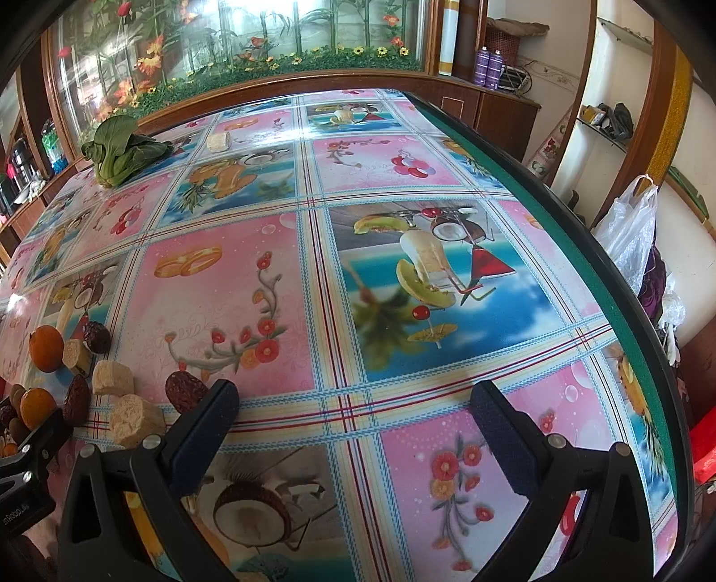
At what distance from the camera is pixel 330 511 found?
0.08 metres

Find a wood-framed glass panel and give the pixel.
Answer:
(251, 45)

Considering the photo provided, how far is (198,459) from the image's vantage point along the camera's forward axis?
0.07 metres

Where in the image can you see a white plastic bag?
(630, 228)

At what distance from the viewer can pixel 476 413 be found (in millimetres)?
100

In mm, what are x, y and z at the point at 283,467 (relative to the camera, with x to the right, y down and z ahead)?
(-28, 65, 93)

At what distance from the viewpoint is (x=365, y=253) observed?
0.530 ft

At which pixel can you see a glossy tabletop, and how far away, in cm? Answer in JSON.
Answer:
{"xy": [287, 287], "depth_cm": 14.6}

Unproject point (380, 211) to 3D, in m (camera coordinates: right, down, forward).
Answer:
(0.018, -0.064, 0.186)

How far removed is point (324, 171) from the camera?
0.22 metres

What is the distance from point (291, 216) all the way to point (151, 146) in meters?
0.28

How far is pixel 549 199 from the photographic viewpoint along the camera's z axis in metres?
0.20

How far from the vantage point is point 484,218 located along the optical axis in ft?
0.61

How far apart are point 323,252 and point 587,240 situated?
0.22 m

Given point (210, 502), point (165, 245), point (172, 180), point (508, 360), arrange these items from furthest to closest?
point (172, 180)
point (165, 245)
point (508, 360)
point (210, 502)

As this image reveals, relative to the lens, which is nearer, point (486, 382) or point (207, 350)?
point (486, 382)

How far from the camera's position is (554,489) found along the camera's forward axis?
4.2 cm

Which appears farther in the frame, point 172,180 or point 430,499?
point 172,180

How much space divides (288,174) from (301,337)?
164 millimetres

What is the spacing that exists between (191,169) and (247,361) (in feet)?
0.85
